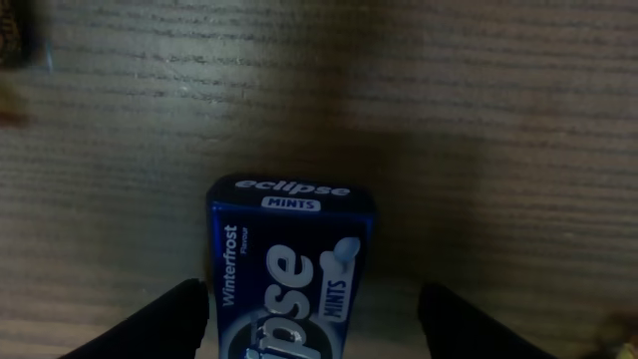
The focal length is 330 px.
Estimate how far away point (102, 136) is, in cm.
8.8
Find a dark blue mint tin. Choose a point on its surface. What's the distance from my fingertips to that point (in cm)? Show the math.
Where the fingertips would meet: at (318, 283), depth ~ 9.9 cm
Dark blue mint tin: at (291, 269), depth ~ 7.6 cm
Forward = object depth - fingertip depth = 7.6 - 9.9 = -2.3 cm
Right of the fingertips ~ -0.6 cm
Down from the fingertips ~ -1.0 cm
Straight-line distance = sqrt(forward**2 + right**2 + down**2) = sqrt((-2.3)**2 + (-0.6)**2 + (-1.0)**2) = 2.6 cm
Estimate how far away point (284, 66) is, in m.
0.082
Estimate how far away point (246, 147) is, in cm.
8.9
